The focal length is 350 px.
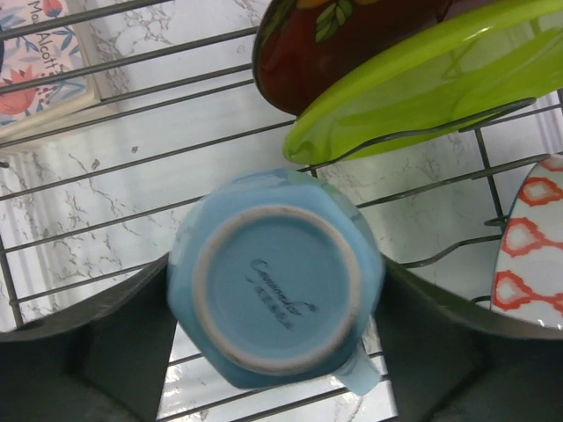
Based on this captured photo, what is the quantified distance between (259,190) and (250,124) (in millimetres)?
141

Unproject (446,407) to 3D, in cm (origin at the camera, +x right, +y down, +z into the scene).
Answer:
(3.9, 4.6, 8.0)

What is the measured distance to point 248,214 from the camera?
3.81 inches

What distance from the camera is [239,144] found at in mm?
230

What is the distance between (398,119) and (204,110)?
13.7 centimetres

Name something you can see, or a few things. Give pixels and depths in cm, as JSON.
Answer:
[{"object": "upturned light blue mug", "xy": [275, 285], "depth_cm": 9.8}, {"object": "dark red floral plate", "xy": [339, 43], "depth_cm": 16.2}, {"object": "lime-green plate", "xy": [422, 74], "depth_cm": 10.6}]

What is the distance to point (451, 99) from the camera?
13.7cm

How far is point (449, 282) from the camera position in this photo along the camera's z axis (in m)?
0.235

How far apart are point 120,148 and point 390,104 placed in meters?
0.178

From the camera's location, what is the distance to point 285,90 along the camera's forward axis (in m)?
0.167

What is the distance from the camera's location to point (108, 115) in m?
0.221

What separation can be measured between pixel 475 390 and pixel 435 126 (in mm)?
126

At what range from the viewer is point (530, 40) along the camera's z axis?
0.342 feet

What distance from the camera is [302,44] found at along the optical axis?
0.149 metres

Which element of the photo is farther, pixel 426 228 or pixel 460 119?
pixel 426 228

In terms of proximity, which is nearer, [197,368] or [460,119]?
[460,119]

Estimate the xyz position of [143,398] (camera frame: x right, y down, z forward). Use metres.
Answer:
(-0.041, 0.057, 0.103)

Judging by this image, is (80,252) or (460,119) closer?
(460,119)
